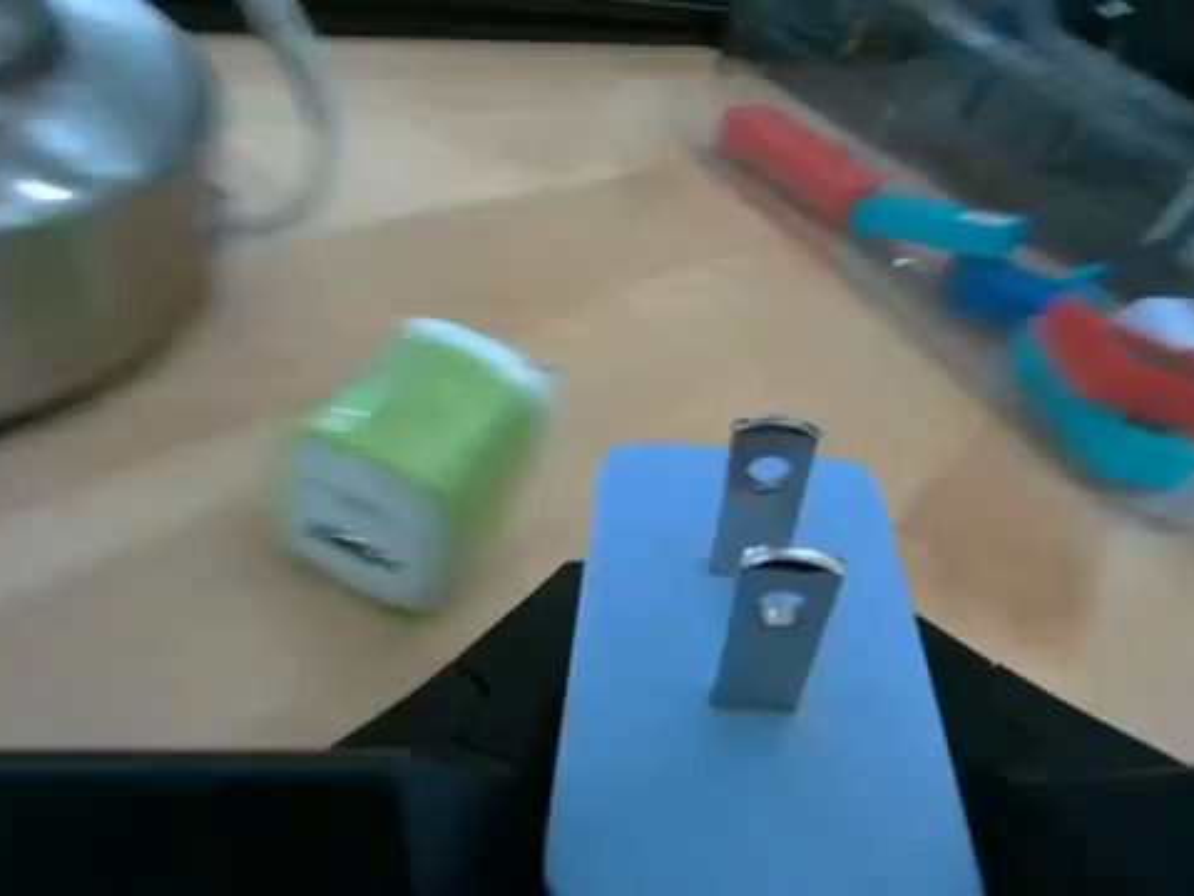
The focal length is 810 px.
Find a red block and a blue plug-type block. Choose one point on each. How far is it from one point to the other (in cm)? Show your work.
Red block: at (799, 160), depth ≈ 29.9 cm
Blue plug-type block: at (983, 235), depth ≈ 27.6 cm
Difference across the image ≈ 6.8 cm
Depth difference = 29.9 − 27.6 = 2.3 cm
Total distance = √(difference across the image² + depth difference²) = √(6.8² + 2.3²) = 7.2 cm
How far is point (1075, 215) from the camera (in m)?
0.265
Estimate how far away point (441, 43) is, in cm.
27.6
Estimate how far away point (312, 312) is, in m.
0.154
